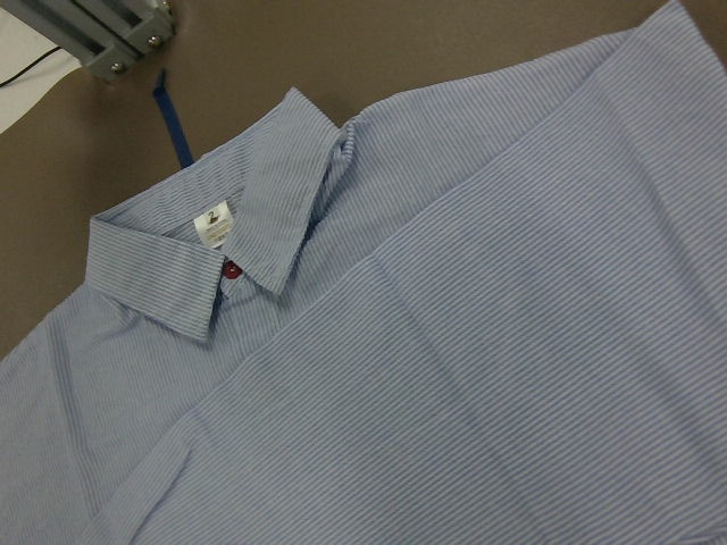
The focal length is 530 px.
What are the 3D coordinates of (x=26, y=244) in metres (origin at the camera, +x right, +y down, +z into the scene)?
(-0.244, -0.019, 0.378)

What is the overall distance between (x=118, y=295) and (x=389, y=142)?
7.73 inches

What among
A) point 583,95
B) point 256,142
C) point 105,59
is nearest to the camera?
point 583,95

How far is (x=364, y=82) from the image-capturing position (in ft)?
1.034

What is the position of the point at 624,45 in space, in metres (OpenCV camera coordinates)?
(0.131, -0.114, 0.265)

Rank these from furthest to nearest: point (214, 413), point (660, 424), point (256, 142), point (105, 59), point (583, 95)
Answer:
point (105, 59), point (256, 142), point (214, 413), point (583, 95), point (660, 424)

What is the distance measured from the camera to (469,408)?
25.8 centimetres

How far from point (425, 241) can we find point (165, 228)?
0.171 meters

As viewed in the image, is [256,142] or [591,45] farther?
[256,142]

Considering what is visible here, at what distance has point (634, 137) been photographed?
0.257 metres

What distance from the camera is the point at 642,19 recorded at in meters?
0.270

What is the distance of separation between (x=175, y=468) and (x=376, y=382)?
133mm

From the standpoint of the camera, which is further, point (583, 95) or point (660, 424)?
point (583, 95)

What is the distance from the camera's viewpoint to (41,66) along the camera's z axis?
0.508 m

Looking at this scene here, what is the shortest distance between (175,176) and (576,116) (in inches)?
9.69

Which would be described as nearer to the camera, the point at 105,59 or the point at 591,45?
the point at 591,45

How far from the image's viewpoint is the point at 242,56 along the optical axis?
0.347 metres

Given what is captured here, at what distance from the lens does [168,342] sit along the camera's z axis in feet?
1.069

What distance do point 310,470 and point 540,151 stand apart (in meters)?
0.206

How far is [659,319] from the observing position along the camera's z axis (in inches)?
9.48

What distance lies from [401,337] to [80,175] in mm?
263

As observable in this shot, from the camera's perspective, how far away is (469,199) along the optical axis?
0.278 metres

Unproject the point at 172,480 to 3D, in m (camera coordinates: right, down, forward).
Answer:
(-0.112, 0.122, 0.305)
